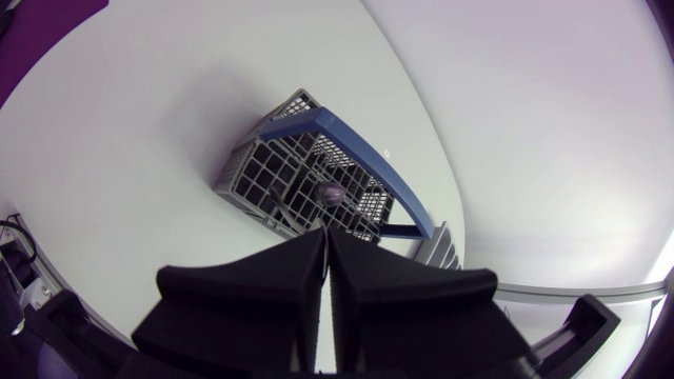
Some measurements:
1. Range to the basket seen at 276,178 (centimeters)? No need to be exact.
24 cm.
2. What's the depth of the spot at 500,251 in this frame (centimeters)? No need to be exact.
89 cm.
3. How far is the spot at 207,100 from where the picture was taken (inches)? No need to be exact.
12 in.
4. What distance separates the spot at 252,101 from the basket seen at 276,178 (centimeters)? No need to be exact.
18 cm.
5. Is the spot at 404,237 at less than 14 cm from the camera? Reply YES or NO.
NO.
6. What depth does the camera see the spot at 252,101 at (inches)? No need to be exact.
14 in.
